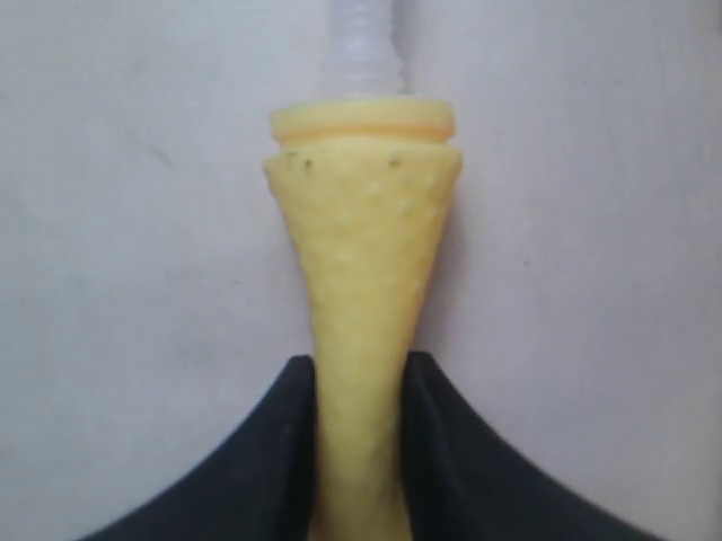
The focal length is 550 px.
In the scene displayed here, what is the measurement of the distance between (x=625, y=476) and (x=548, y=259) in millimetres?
54

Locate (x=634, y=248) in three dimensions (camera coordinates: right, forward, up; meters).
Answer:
(0.063, 0.128, 0.000)

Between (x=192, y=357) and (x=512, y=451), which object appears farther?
(x=192, y=357)

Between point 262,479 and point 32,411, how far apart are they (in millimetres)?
98

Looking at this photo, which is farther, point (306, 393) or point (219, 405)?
point (219, 405)

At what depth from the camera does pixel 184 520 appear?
6.2cm

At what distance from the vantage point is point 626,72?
0.126m

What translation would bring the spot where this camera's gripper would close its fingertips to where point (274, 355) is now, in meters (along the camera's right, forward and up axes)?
(-0.022, 0.015, 0.007)

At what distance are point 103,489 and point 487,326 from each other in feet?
0.341

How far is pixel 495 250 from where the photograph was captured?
0.427 feet

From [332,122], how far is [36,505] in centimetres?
12.6

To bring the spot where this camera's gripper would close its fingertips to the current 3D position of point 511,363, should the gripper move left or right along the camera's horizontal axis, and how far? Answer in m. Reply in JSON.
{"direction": "right", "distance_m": 0.034}

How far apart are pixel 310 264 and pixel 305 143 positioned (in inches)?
0.83

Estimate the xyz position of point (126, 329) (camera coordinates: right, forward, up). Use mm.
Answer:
(-57, 137, -20)

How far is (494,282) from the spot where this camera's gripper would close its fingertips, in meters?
0.041

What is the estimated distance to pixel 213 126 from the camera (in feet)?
0.434

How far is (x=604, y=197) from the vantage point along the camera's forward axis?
0.420ft

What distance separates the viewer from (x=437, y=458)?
0.077 meters

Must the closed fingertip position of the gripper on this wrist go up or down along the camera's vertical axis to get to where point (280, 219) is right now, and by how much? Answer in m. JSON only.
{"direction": "up", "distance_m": 0.040}

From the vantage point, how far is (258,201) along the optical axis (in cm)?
13.3

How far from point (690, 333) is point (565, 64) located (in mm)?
68

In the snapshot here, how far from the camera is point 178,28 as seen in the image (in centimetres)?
13.1

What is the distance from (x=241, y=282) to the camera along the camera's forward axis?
0.134 m

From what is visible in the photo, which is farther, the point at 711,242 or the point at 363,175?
the point at 711,242

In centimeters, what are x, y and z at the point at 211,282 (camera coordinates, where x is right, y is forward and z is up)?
(-3.6, 13.5, -0.9)
